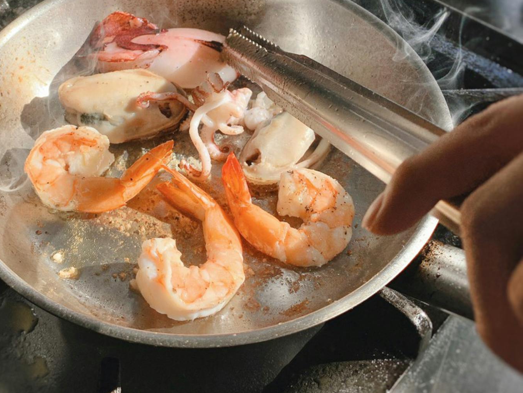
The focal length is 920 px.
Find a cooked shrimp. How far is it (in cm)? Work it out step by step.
Pixel: (183, 279)
Edge pixels: (183, 320), (198, 187)
Apparent size = sqrt((198 - 183)^2 + (320 - 187)^2) = 134 px
Actual size ≈ 6.2 cm
Depth = focal length * actual size / apparent size = 920 * 6.2 / 134 = 42.6 cm
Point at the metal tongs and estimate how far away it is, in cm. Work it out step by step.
Pixel: (338, 109)
Edge pixels: (228, 34), (459, 210)
Apparent size = sqrt((459 - 228)^2 + (210 - 34)^2) = 290 px
Actual size ≈ 14.0 cm
Depth = focal length * actual size / apparent size = 920 * 14.0 / 290 = 44.4 cm
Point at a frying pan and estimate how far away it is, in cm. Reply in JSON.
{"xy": [117, 236], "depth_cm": 48.3}
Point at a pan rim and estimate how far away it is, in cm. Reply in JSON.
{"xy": [165, 335], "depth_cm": 39.3}
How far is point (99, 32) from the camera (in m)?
0.549
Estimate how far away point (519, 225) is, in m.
0.341
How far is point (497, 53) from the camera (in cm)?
54.8
